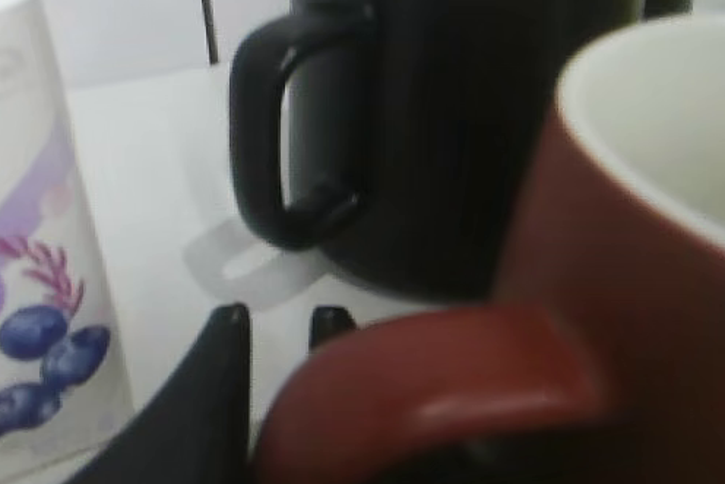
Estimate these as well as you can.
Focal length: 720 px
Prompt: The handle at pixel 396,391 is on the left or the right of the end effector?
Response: right

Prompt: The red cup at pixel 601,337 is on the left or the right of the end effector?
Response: right

